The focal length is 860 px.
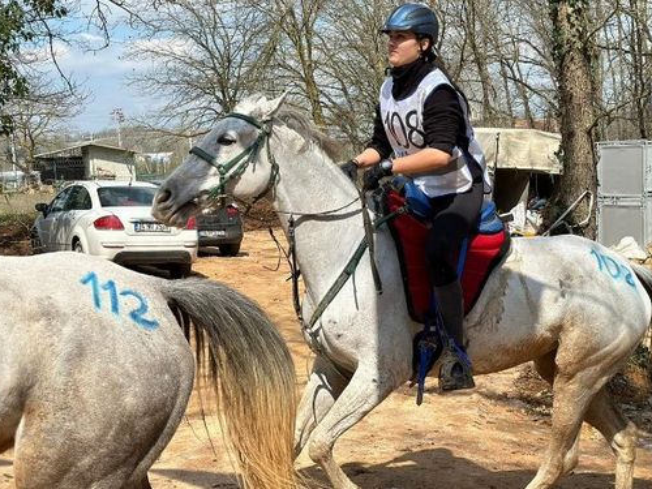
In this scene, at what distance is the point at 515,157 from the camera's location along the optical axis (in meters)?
20.1

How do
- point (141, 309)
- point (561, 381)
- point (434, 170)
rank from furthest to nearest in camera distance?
point (561, 381) > point (434, 170) > point (141, 309)

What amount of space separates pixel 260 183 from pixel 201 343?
1.10 meters

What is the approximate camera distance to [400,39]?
13.9 ft

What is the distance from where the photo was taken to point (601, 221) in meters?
20.1

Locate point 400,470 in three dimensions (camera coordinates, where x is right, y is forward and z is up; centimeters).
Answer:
(50, 575, -151)

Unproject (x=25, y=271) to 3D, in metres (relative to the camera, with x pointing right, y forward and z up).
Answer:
(-1.03, 3.02, -0.09)

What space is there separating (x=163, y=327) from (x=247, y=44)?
98.7 feet

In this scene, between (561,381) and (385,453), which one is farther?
(385,453)

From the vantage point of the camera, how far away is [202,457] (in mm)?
5935

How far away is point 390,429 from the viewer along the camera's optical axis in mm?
6789

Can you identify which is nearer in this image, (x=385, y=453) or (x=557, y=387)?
(x=557, y=387)

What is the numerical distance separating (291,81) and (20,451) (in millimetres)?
28786

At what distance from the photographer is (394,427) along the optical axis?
22.5 ft

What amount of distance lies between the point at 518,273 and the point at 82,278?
250cm

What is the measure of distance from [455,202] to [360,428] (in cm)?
308

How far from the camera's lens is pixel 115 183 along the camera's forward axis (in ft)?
49.9

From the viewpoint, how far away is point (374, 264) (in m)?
4.30

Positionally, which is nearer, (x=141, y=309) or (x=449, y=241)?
(x=141, y=309)

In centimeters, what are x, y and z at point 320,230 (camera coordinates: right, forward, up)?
(-3, 439, 7)

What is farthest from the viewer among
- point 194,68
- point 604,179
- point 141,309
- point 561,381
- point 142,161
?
point 142,161

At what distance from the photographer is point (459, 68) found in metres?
20.3

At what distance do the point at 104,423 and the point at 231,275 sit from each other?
1369 cm
